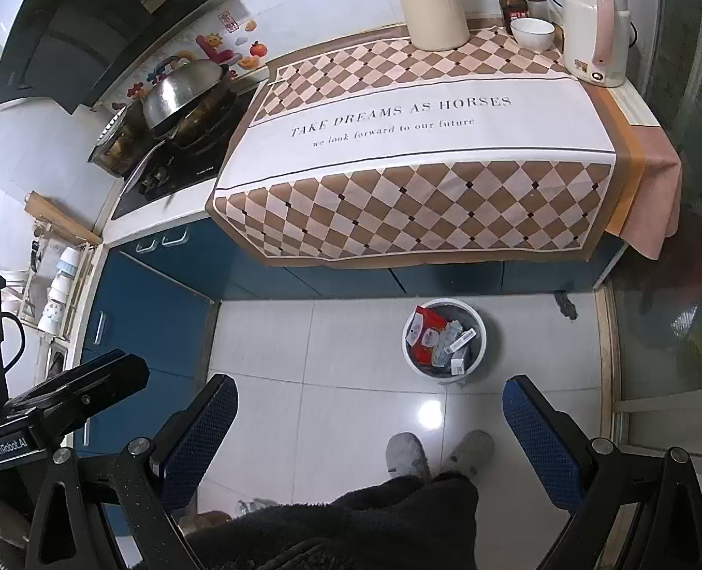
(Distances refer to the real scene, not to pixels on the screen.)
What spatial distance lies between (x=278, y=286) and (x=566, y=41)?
46.23 inches

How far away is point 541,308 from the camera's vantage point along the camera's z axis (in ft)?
3.236

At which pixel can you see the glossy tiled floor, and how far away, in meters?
(320, 349), 1.212 meters

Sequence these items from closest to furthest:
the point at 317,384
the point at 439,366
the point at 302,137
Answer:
the point at 302,137
the point at 439,366
the point at 317,384

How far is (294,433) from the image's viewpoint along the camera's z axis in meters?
1.113

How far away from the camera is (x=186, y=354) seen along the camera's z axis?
130.1 centimetres

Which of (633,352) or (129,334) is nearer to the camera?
(633,352)

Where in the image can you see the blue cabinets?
(165, 308)

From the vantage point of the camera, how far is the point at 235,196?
0.657m

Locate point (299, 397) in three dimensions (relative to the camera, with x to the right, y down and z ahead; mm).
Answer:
(-199, 427, 1164)

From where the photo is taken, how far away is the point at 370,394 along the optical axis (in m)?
1.079

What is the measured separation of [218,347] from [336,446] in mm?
727

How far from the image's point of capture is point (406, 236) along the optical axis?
2.263 feet

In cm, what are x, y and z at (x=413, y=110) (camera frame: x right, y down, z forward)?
(11.9, -34.5, 56.1)

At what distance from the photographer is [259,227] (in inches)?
29.11

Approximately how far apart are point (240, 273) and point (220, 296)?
1.153ft

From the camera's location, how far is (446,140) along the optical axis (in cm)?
50.1

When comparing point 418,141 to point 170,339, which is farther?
point 170,339

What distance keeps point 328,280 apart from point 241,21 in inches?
36.27

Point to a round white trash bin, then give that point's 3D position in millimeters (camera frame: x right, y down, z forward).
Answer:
(444, 344), at (282, 179, 931)
